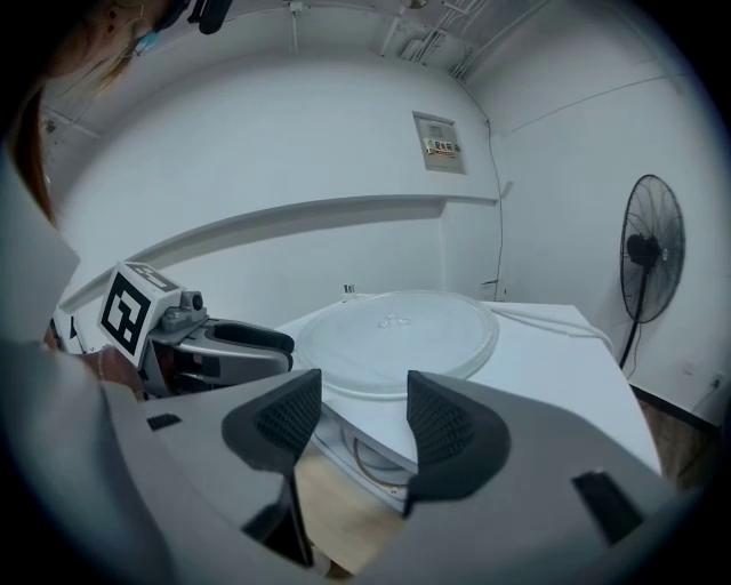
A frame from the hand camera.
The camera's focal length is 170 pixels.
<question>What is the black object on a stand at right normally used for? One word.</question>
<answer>Cooling</answer>
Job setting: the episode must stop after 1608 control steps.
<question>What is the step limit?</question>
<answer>1608 control steps</answer>
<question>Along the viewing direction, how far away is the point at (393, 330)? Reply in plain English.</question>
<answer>Looks like 21.6 cm.</answer>
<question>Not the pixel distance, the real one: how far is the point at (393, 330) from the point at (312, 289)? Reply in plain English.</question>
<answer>106.6 cm</answer>
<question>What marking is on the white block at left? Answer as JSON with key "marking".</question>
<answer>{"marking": "black and white square fiducial marker"}</answer>
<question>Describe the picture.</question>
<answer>A gripper with black padded fingers faces a round clear glass plate on a white surface, with a second gripper at left and a black fan by the white wall.</answer>
